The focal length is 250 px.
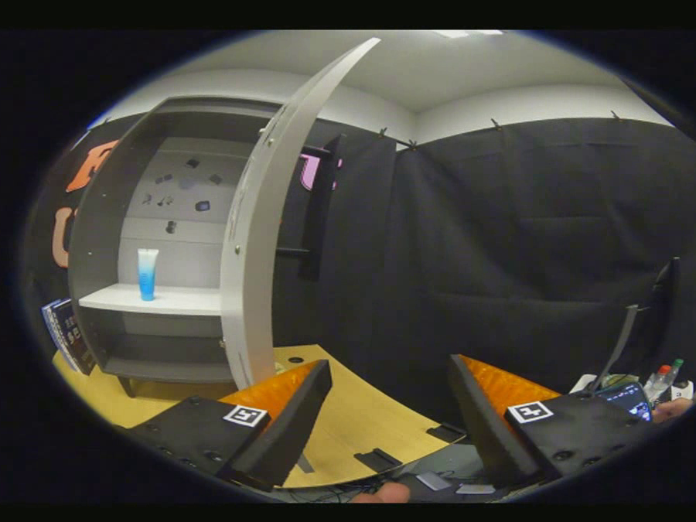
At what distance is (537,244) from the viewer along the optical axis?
2.628 ft

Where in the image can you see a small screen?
(627,396)

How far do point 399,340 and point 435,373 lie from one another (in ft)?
0.90

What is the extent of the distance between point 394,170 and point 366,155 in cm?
20.2

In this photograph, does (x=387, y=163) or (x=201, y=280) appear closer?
(x=201, y=280)

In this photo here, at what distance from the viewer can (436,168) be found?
1.26 metres

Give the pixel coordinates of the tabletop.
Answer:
(353,422)

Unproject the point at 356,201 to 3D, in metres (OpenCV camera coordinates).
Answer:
(0.034, -0.346, 1.252)

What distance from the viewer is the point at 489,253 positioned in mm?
987

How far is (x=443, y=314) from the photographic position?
3.597 feet

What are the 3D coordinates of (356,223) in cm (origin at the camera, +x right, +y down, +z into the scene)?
(3.7, -21.8, 125.9)

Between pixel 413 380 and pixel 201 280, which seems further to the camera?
pixel 413 380

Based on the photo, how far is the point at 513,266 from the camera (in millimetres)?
887

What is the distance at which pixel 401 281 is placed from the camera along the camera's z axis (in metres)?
1.30

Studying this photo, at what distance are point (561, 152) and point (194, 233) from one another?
4.929 feet

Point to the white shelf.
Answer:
[159, 300]

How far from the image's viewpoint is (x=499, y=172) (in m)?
0.95

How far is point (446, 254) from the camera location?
3.635ft

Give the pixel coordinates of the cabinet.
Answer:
(113, 244)

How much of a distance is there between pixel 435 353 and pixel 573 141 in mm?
1323
